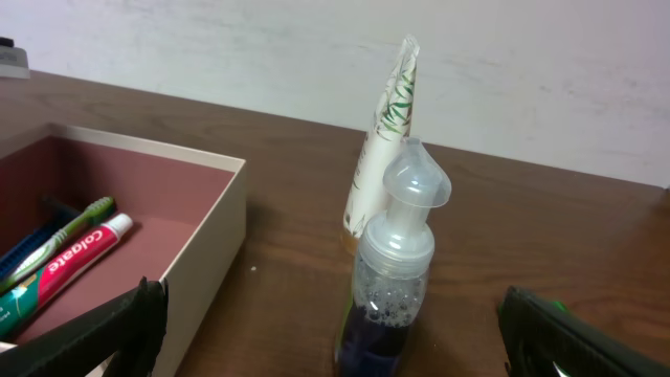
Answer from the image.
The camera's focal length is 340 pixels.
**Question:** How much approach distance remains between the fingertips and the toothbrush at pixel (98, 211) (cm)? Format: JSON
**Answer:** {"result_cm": 19.9}

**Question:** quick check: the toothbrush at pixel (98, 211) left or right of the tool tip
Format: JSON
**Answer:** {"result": "left"}

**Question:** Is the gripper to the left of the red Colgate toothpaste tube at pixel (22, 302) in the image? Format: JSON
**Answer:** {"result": false}

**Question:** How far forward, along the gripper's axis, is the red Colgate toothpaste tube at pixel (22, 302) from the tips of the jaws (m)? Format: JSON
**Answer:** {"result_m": 0.107}

